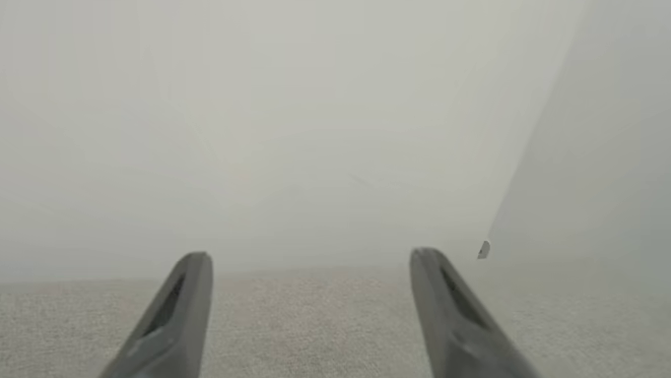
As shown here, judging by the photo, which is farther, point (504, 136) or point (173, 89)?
point (504, 136)

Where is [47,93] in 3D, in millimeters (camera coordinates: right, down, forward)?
(-227, -75, 378)

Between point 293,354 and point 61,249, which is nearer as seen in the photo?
point 293,354

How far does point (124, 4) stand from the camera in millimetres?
376

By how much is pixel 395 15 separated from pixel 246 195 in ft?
0.78

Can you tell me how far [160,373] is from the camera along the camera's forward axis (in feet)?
0.24

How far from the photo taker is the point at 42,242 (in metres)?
0.42

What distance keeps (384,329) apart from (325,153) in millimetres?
254

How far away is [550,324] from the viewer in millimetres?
390

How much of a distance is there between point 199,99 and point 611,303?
16.45 inches

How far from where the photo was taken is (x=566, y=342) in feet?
1.21

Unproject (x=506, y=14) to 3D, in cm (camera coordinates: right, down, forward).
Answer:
(19.8, -20.3, 58.6)

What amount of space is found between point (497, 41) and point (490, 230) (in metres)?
0.29

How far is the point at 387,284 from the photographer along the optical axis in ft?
1.27

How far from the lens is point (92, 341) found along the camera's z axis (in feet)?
0.84

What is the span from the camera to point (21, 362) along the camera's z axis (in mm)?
229

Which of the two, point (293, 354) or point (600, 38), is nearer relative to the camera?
point (293, 354)

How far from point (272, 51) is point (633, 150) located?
71.5 centimetres

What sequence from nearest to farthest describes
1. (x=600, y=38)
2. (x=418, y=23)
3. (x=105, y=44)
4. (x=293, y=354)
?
(x=293, y=354)
(x=105, y=44)
(x=418, y=23)
(x=600, y=38)

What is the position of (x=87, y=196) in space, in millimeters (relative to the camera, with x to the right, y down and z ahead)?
(-218, 7, 427)

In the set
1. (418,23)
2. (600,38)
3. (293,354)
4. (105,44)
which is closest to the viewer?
(293,354)

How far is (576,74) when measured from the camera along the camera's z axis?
70.5 cm

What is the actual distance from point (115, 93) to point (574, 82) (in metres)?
0.60
